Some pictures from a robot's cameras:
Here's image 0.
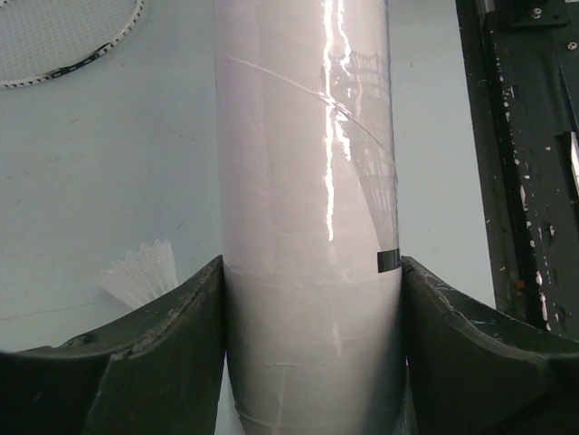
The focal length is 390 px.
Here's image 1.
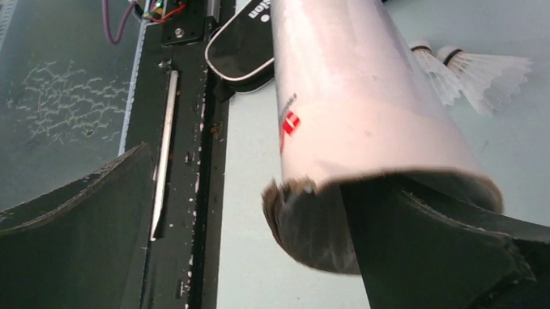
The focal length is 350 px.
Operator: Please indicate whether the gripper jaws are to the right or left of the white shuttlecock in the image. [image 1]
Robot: left
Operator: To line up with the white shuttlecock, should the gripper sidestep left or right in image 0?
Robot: left
